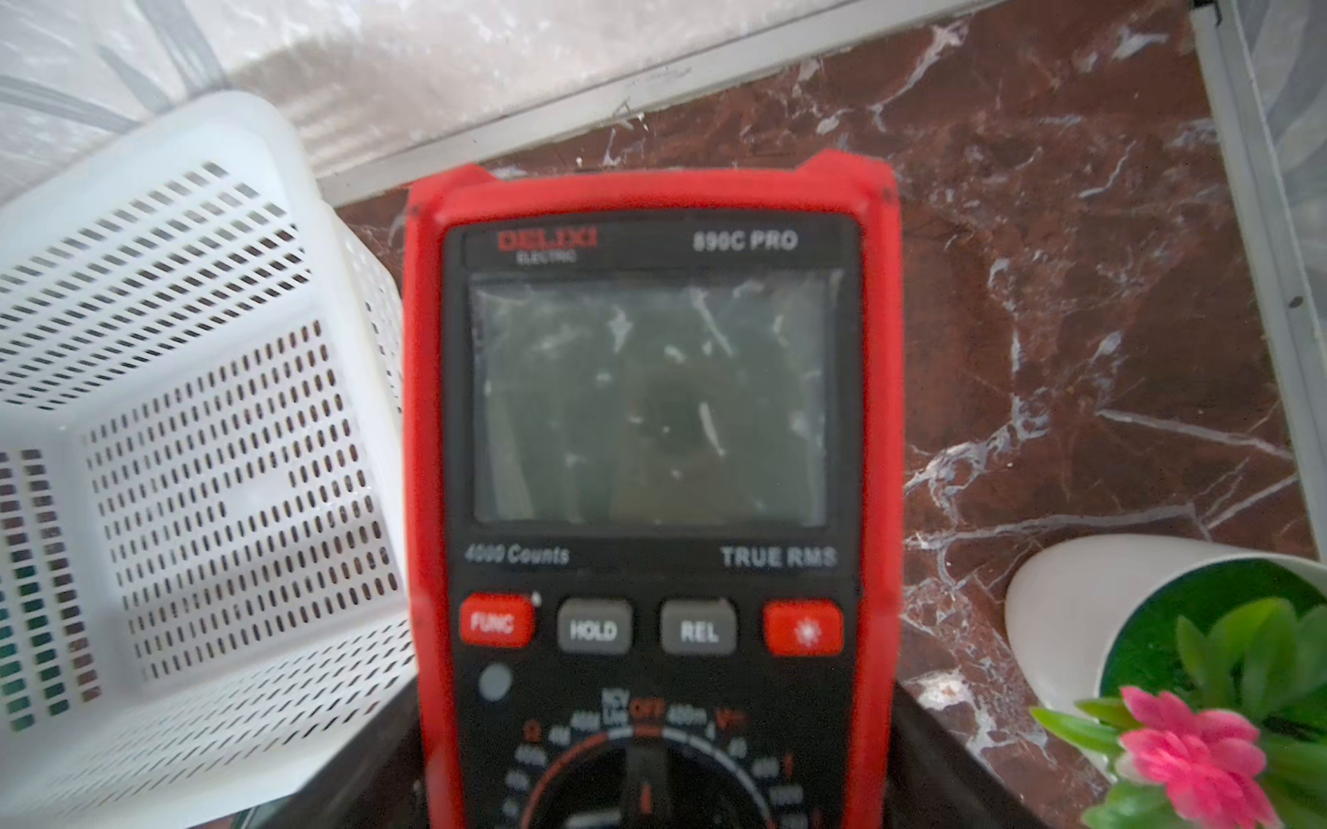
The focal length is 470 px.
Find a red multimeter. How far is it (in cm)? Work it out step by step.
Position in the image: (610, 412)
Edges: (406, 490), (901, 490)
Size in pixels = 901 - 406 = 495 px
True size ≈ 7.8 cm
Depth = focal length · true size / size in pixels = 470 · 7.8 / 495 = 7.4 cm
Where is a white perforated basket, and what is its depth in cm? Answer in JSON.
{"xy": [204, 631], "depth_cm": 31.3}
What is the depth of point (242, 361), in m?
0.307
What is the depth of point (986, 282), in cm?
24.6
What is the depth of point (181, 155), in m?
0.201
